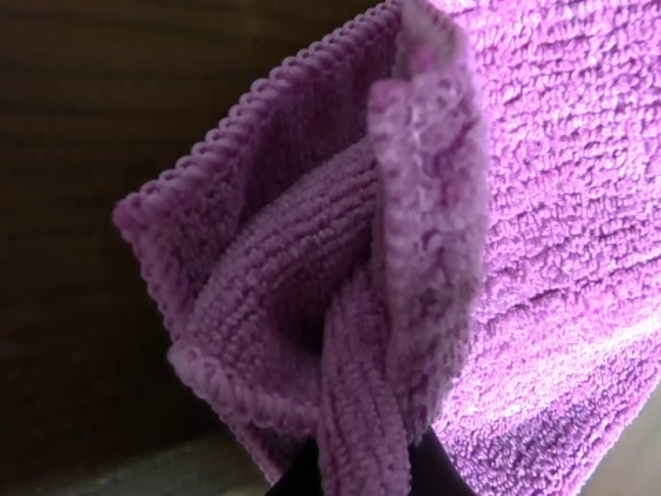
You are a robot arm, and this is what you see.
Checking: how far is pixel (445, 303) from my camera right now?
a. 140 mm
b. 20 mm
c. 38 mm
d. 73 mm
d
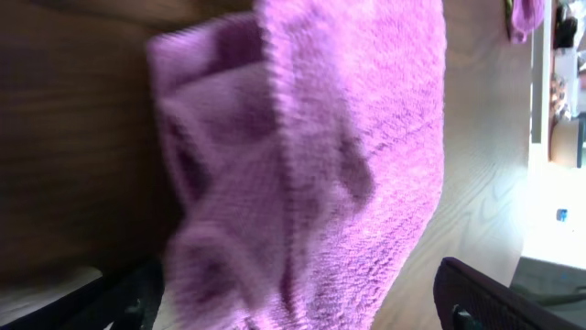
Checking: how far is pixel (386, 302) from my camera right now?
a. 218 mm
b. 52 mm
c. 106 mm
a
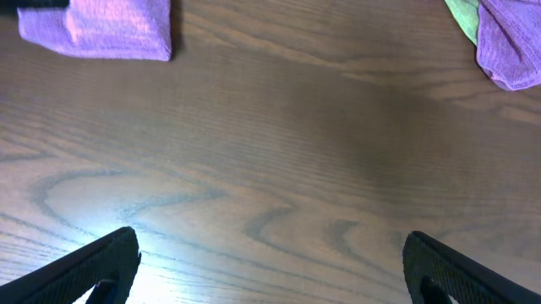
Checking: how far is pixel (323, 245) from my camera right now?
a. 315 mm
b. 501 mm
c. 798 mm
a
